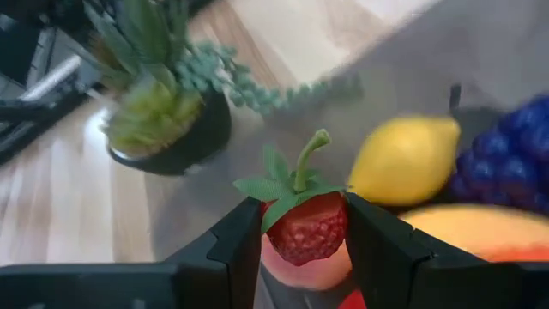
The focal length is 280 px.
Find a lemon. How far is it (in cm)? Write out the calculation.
Position in the image: (403, 167)
Endpoints: (395, 205), (412, 117)
Size in the image = sqrt((412 - 395)^2 + (205 - 117)^2) = 90 px
Actual size ≈ 4.6 cm
Depth = focal length * actual size / size in the image = 280 * 4.6 / 90 = 14.3 cm
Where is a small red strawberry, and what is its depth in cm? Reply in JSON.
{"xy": [304, 226], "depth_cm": 8.7}
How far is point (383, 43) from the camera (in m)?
0.226
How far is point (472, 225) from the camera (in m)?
0.113
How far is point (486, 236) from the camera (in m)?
0.109
